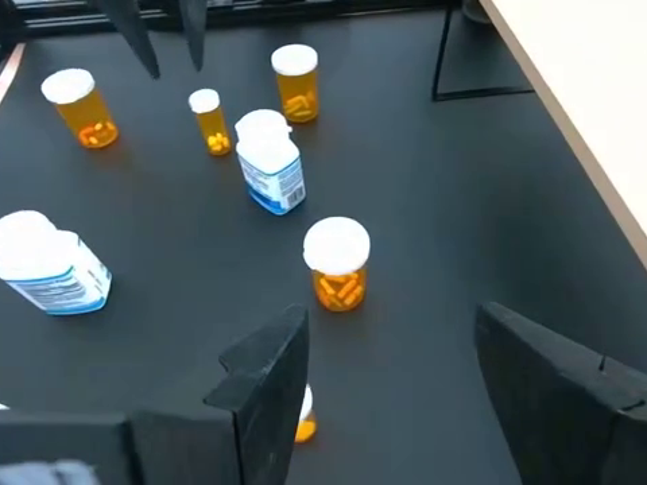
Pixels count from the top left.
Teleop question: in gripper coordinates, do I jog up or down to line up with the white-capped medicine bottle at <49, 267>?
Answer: down
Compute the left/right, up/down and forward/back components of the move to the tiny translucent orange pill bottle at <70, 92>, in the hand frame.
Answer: left: 27.5cm, then up: 4.6cm, then forward: 33.7cm
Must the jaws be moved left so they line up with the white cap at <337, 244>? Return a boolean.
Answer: true
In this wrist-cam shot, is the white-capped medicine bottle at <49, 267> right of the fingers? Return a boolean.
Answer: false
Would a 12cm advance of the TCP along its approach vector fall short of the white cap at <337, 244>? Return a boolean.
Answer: true
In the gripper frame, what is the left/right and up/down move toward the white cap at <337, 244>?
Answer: left: 1.9cm, then down: 4.9cm
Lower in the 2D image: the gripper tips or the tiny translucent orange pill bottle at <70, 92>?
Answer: the gripper tips
